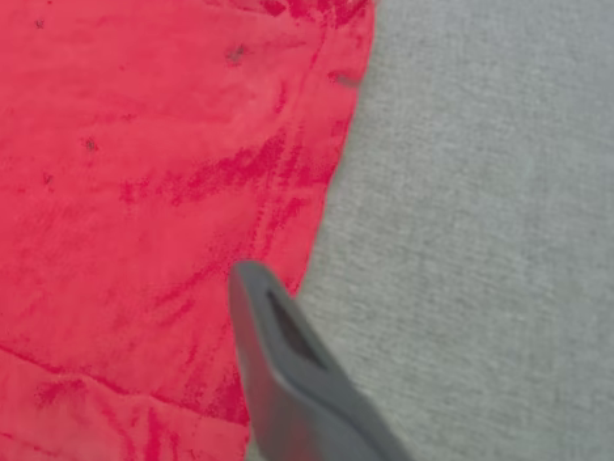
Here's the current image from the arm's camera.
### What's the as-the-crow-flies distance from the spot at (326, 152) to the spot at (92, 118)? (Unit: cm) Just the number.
7.5

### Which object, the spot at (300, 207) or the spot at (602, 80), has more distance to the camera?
spot at (602, 80)

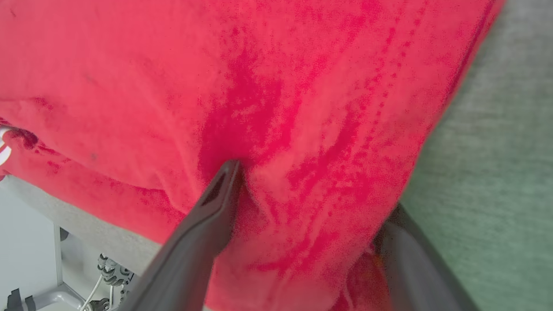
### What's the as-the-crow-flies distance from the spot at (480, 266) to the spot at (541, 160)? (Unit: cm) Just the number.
3.3

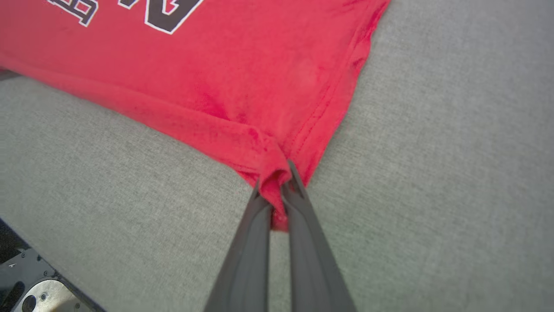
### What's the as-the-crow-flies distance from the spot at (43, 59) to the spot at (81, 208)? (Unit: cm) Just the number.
13.7

